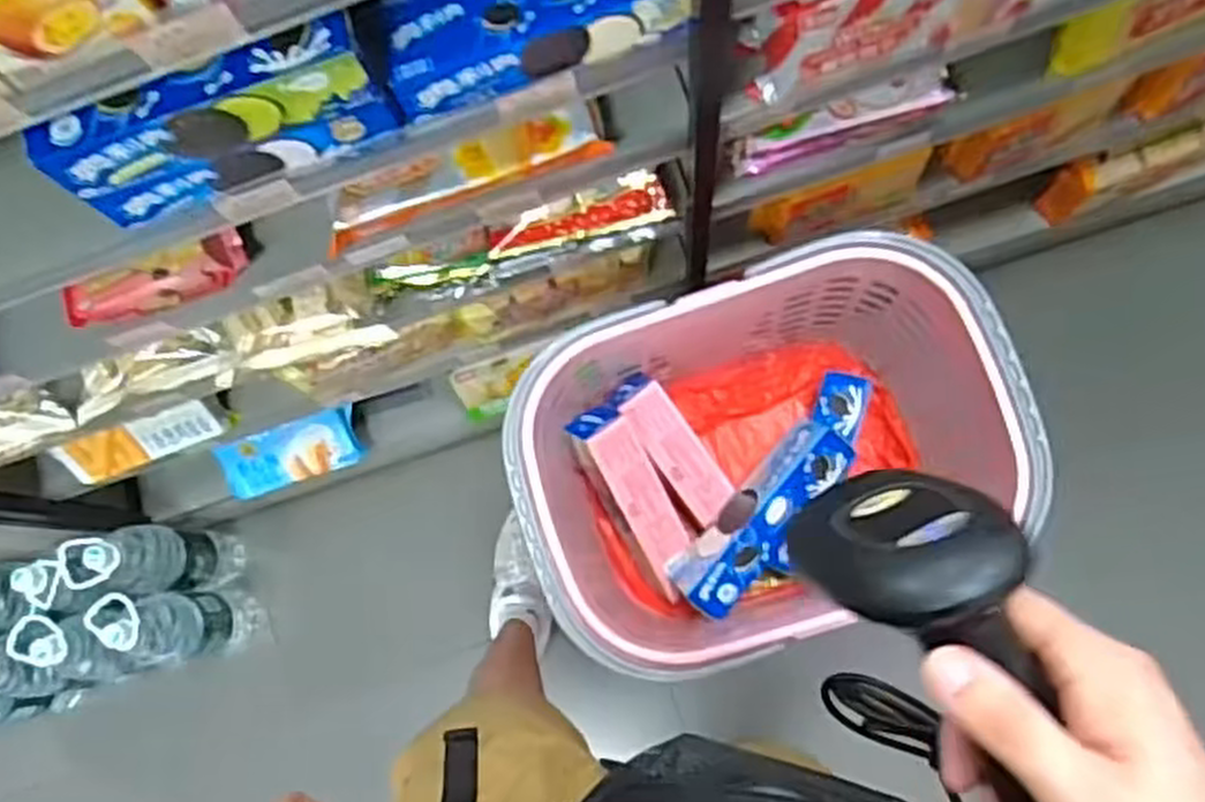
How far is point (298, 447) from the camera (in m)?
1.330
